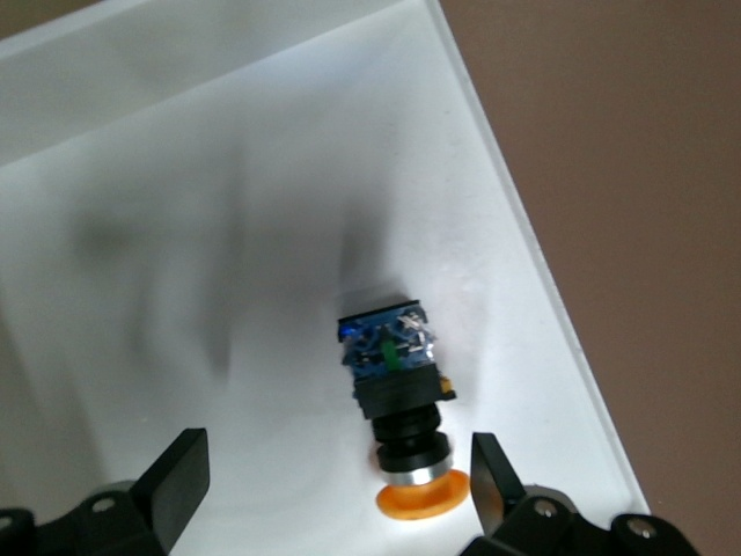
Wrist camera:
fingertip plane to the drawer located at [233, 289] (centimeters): 4.1
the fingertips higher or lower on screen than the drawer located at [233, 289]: lower
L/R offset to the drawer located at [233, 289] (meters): 0.051 left
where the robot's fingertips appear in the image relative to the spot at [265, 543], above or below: above
